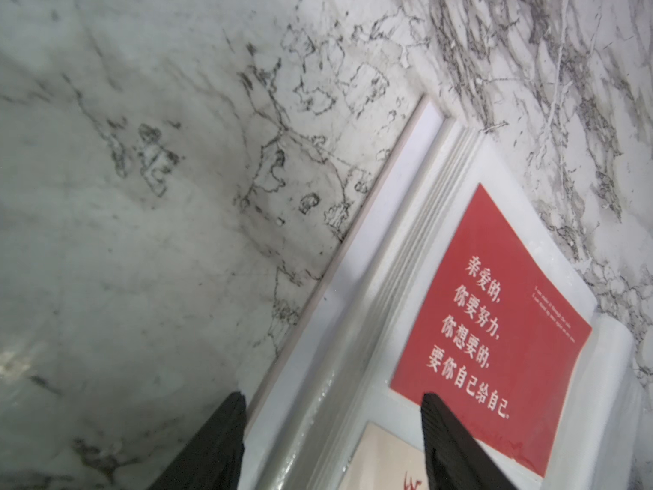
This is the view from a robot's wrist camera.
- Determine the axial distance between the fingertips and the thin red rectangular card.
- Close to 5 cm.
- How far is the thin red rectangular card laterally from where the fingertips are?
- It's 9 cm right.
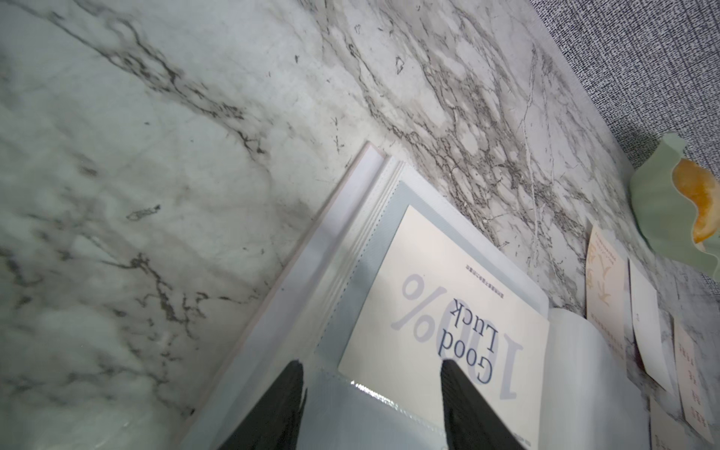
- Determine the axial distance between the fingertips and the cream card at 438,311.
- Close to 5 cm.
- How far is the cream card at 438,311 laterally from where the fingertips are?
- It's 4 cm right.
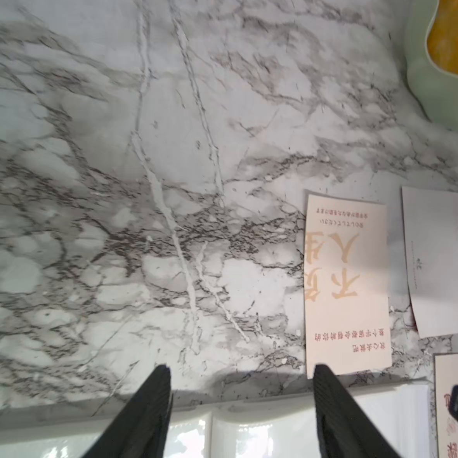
- Determine the axial distance between the fingertips and the cream card at 347,269.
- Close to 13 cm.
- How far is the cream card at 347,269 laterally from where the fingertips are?
- It's 10 cm right.
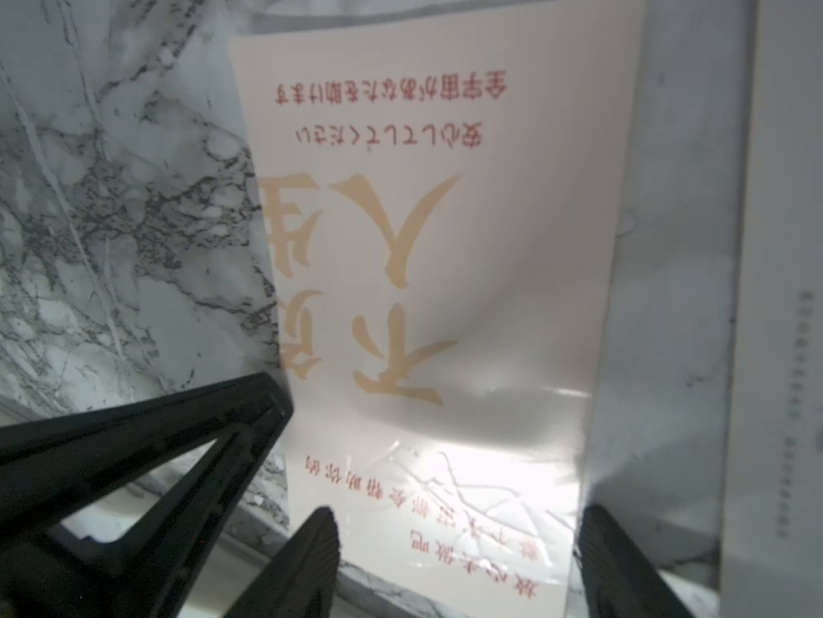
- Determine the axial distance between the fingertips and the cream card at 441,133.
- Close to 4 cm.
